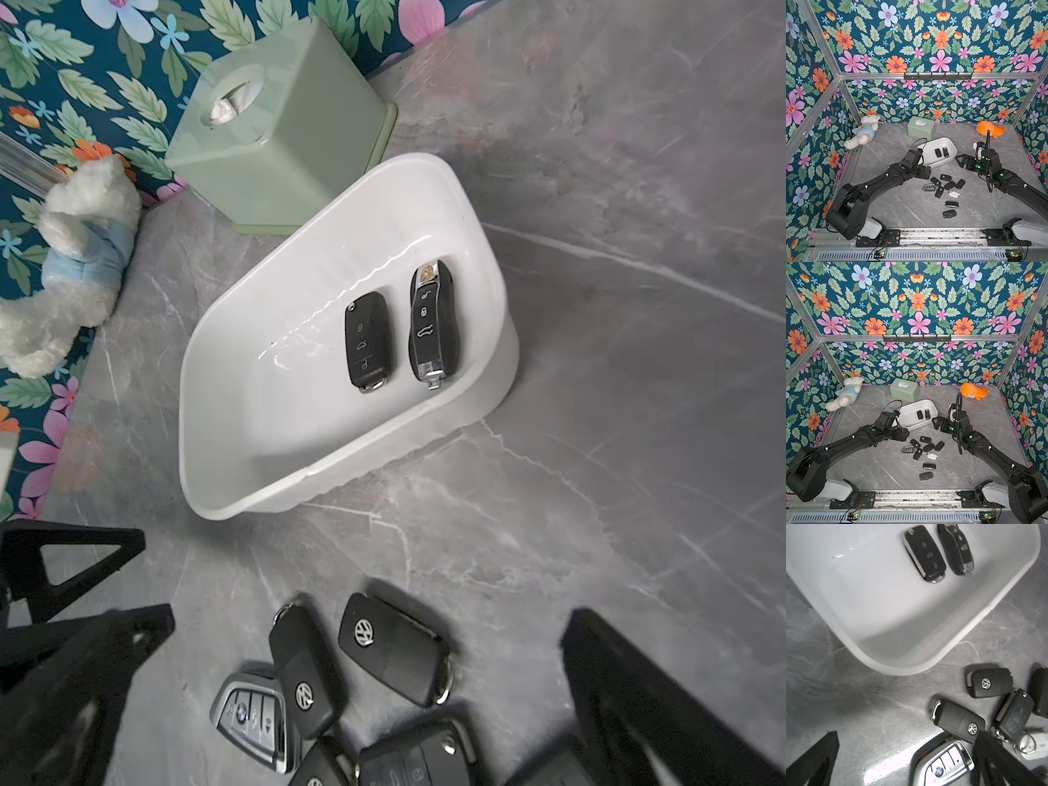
Tell me whether the green tissue box at column 287, row 142 sits left of the fingers. Return a boolean.
True

Tell me whether the chrome-trimmed key at column 432, row 319 sits left of the fingers. Return a boolean.
False

Tell me whether the storage box at column 272, row 422 sits left of the fingers. Return a boolean.
True

Tell me whether the black flip key at column 366, row 340 sits left of the fingers. Return a boolean.
False

Tell me whether the green tissue box at column 287, row 142 is above or below the gripper axis in the wrist view, and how far. Use cm. Use signs: + is down.
-9.1

How far must I push the gripper forward so the fingertips line up with the chrome-trimmed key at column 432, row 319? Use cm.
20.1

